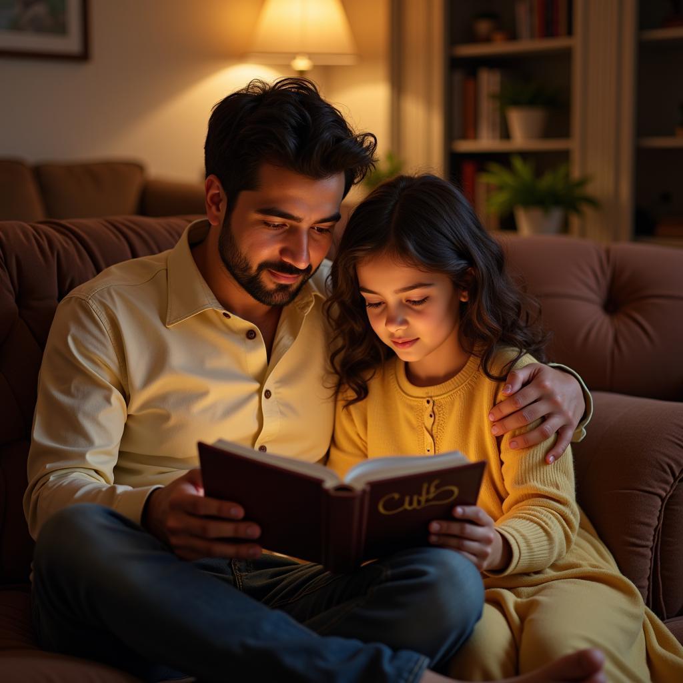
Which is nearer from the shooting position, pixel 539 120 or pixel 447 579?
pixel 447 579

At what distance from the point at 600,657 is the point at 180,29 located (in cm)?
329

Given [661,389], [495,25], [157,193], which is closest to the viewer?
[661,389]

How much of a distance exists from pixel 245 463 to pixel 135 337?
464mm

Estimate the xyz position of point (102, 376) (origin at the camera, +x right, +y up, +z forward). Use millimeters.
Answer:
(-387, -57, 1477)

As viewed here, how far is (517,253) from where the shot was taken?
1970 mm

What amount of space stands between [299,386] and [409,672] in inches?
25.5

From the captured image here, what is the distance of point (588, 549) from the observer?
1510 mm

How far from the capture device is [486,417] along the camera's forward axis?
1537 millimetres

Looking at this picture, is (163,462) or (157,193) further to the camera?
(157,193)

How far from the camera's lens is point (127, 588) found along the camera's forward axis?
118 cm

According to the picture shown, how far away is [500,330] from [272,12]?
8.15 ft

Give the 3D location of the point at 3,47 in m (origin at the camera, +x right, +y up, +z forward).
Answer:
(-1.22, 1.06, 3.30)

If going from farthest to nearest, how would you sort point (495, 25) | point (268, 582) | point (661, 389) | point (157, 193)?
point (495, 25)
point (157, 193)
point (661, 389)
point (268, 582)

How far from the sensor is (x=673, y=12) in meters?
3.42

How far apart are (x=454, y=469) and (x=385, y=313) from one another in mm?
449

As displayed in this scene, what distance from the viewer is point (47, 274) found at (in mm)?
1674

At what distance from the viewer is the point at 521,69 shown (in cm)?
402

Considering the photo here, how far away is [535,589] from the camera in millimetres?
1395

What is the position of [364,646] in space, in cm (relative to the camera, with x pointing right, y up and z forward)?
(3, -39, 115)

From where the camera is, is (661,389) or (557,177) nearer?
(661,389)

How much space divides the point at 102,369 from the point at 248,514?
1.34ft

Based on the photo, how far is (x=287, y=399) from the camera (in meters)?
1.64
